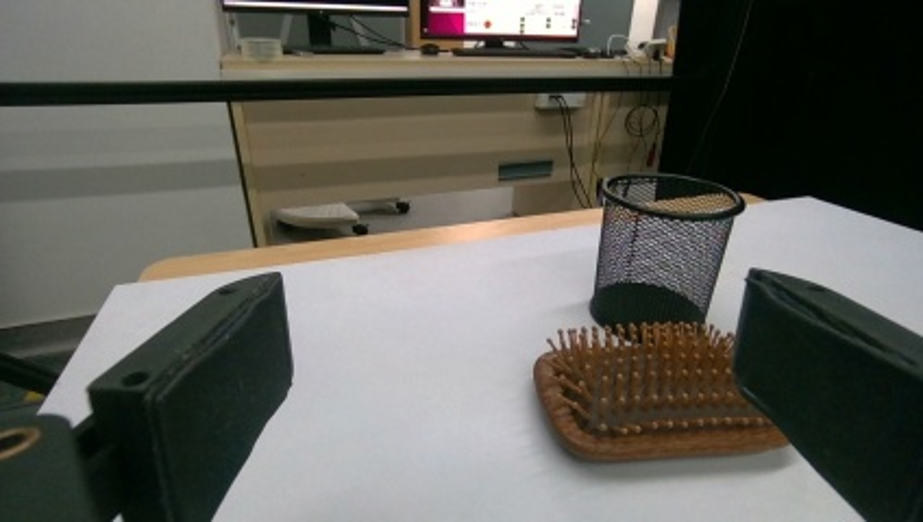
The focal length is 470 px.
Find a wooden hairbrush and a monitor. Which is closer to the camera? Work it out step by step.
Wooden hairbrush: pixel (643, 401), depth ≈ 24.3 cm
Monitor: pixel (495, 22), depth ≈ 170.6 cm
Depths: 24.3 < 170.6
Answer: wooden hairbrush
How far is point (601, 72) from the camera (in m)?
1.566
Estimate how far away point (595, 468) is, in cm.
23.1
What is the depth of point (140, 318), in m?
0.342
